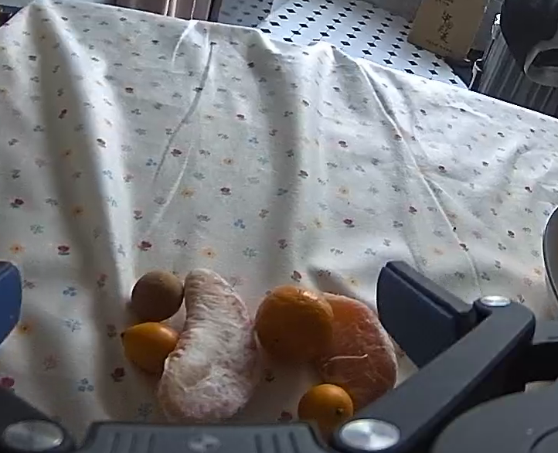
Input: Depth check: is point (153, 171) in front of the firm tangerine at (294, 323) from the camera's point of view?
A: No
B: Yes
Output: A
Input: How far is point (213, 115) from where the picture was taken?
A: 9.9 inches
B: 5.9 inches
C: 16.7 inches
D: 3.5 inches
Output: C
Input: How long would a straight line from point (464, 343) to the firm tangerine at (294, 323) be?
A: 4.1 inches
B: 7.5 inches
Output: B
Input: Say whether point (409, 59) sits closer to the lens than point (346, 169) does.
A: No
B: Yes
Output: A
